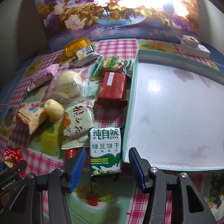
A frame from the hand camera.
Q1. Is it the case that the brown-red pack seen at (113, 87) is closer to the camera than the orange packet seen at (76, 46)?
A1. Yes.

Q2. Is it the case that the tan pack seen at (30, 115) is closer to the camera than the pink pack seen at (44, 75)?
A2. Yes.

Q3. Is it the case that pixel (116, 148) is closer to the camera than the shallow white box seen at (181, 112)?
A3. Yes.

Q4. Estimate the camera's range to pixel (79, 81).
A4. That's 19 centimetres.

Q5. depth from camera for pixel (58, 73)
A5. Roughly 20 centimetres.

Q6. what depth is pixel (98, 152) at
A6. Close to 12 centimetres.

